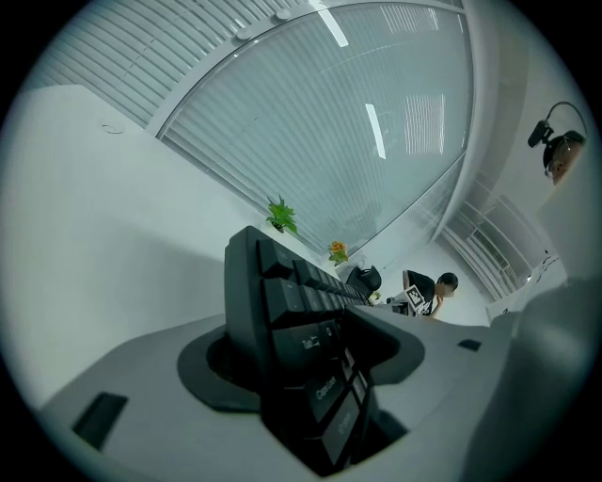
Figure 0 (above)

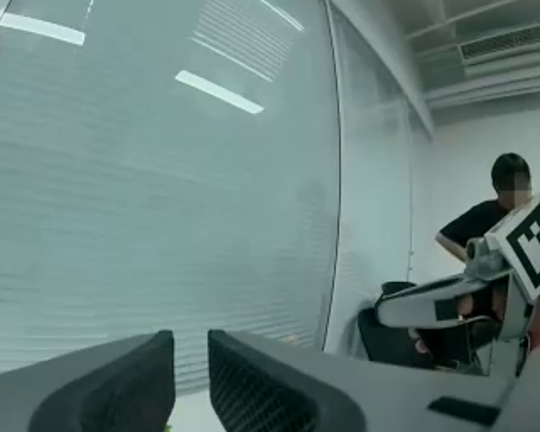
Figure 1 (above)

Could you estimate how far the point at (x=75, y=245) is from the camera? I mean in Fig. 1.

36.2 cm

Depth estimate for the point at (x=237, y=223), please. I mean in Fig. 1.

65.3 cm

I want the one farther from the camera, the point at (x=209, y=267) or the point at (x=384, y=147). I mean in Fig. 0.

the point at (x=384, y=147)

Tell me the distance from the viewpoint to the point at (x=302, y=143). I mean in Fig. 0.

37.2 cm

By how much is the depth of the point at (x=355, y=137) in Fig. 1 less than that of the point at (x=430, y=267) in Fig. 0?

78.2 cm

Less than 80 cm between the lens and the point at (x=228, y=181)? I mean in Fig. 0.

yep

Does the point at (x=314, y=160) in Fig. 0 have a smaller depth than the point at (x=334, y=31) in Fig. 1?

yep

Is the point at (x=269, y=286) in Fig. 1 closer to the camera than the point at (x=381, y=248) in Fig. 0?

yep

